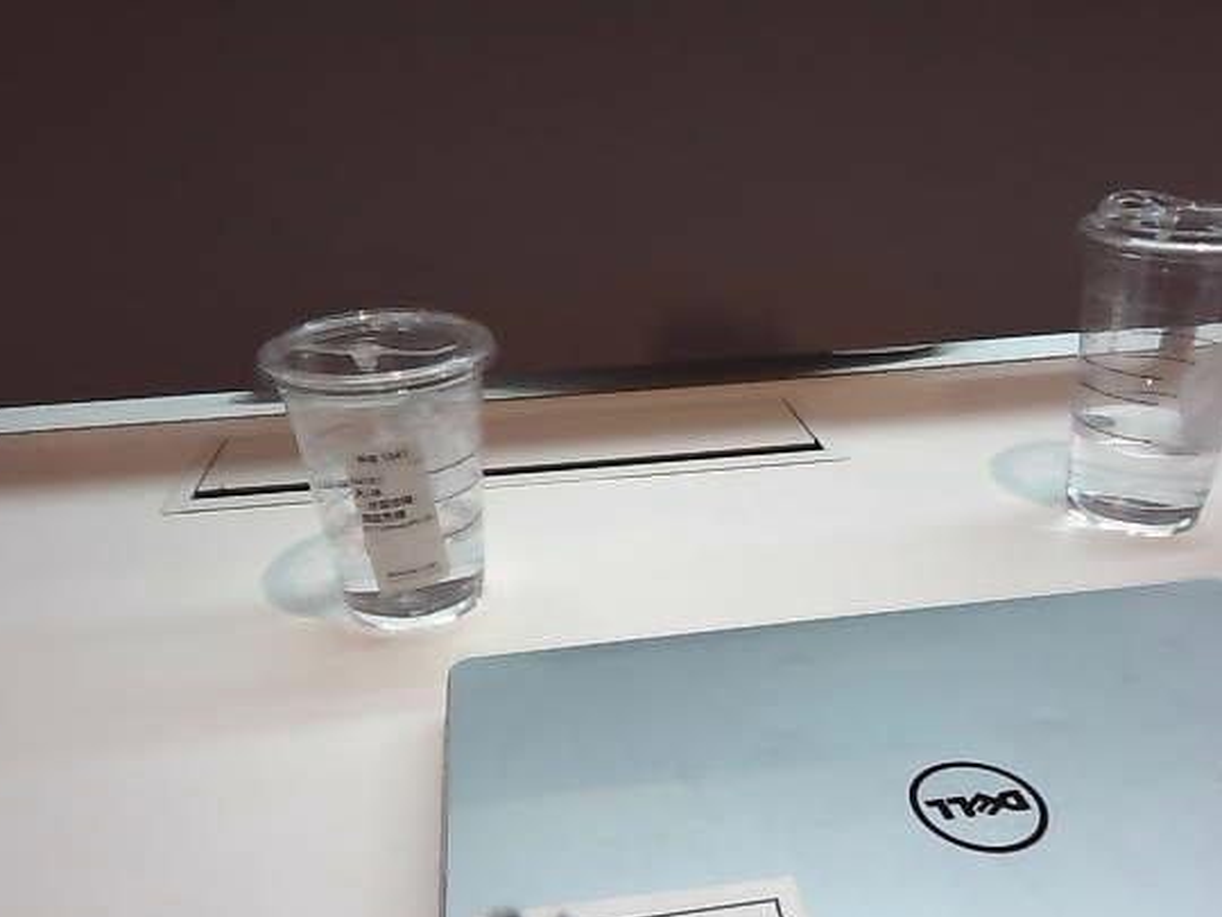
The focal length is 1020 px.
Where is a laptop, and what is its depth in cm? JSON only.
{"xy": [1051, 813], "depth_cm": 31.3}
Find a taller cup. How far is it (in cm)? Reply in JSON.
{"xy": [376, 383], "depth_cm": 39.6}
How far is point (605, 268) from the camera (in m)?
0.686
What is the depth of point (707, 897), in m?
0.288
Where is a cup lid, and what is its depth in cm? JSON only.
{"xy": [1137, 220], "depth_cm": 47.4}
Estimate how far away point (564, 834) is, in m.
0.313
